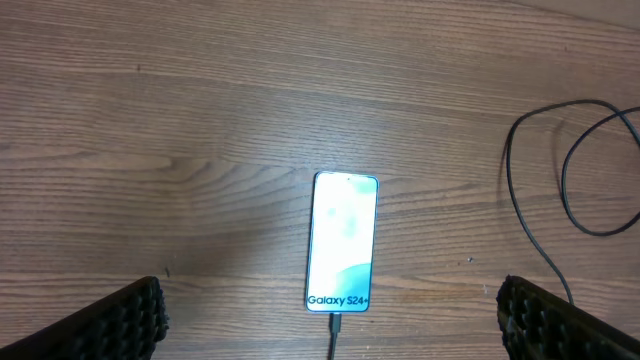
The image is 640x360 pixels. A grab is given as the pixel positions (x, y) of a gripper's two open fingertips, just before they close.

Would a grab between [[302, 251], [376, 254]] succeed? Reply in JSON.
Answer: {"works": true}

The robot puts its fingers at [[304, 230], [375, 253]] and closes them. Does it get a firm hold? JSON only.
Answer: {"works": true}

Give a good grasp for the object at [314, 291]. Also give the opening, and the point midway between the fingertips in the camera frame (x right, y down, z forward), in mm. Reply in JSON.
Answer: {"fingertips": [[302, 250], [376, 254]], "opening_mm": 90, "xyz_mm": [23, 83, 378]}

